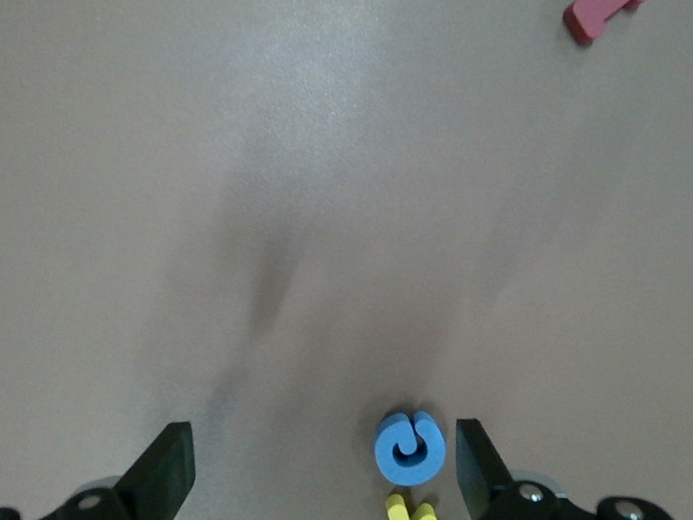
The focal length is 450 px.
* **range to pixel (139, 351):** 19.1 cm
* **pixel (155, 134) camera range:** 17.9 cm
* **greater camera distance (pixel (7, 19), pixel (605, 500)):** Pixel (7, 19)
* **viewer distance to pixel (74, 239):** 18.3 cm
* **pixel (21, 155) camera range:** 17.7 cm
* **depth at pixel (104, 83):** 17.6 cm
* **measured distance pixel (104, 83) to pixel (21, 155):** 4.4 cm
